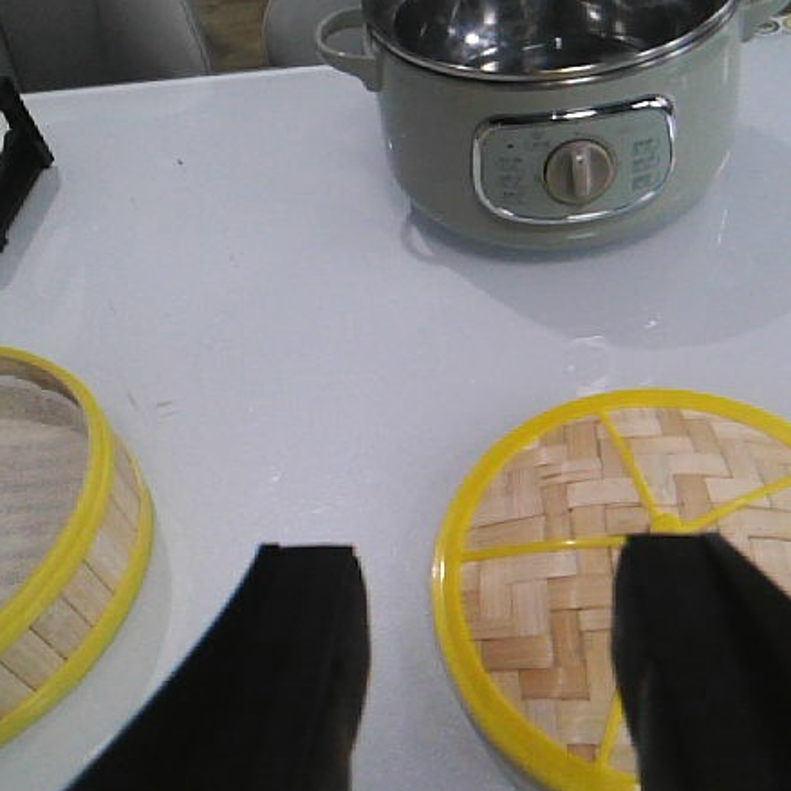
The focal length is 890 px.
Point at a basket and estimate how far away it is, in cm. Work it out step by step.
Pixel: (27, 510)
Edge pixels: (25, 353), (25, 726)
Size in pixels = 726 − 353 = 373 px
True size ≈ 19.3 cm
Depth = focal length × true size / size in pixels = 890 × 19.3 / 373 = 46.1 cm
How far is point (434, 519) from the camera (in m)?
0.471
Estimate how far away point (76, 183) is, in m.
0.711
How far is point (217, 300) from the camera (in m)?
0.602
